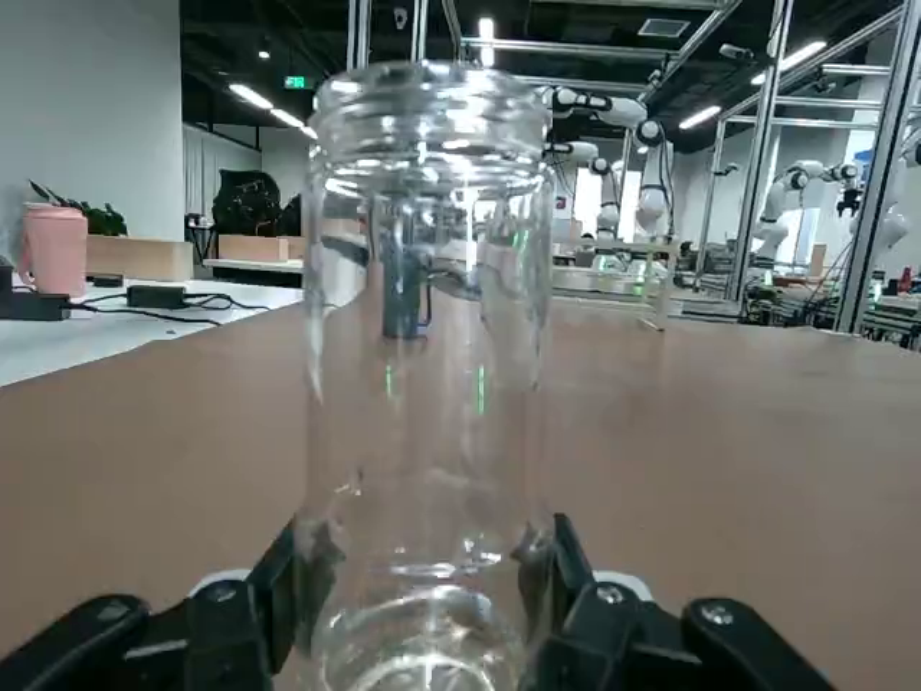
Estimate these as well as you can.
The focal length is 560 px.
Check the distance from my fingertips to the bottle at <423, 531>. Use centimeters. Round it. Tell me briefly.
Measured at the fingertips, my distance to the bottle at <423, 531> is 6 centimeters.

